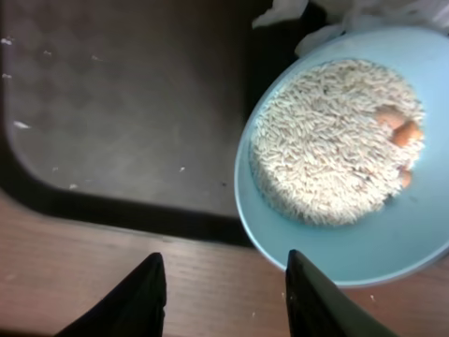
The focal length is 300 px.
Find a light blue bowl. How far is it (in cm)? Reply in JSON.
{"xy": [369, 252], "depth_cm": 16.7}
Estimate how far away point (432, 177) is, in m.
0.16
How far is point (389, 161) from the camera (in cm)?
17.0
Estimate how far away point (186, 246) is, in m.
0.20
